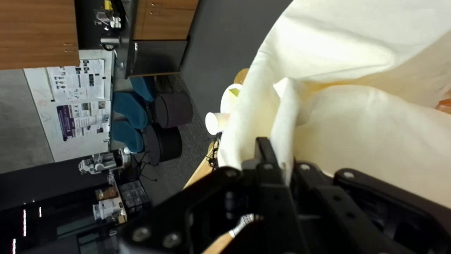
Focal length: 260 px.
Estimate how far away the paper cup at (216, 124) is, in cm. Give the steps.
Real span ~ 7.5 cm
Endpoints: (216, 134), (217, 112)
Span in pixels = sqrt((217 - 216)**2 + (134 - 112)**2) = 22 px
Distance from the camera = focal length * real span / span in pixels = 260 * 7.5 / 22 = 88.6 cm
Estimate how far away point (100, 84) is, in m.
5.249
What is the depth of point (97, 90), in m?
5.372
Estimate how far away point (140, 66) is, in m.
4.019
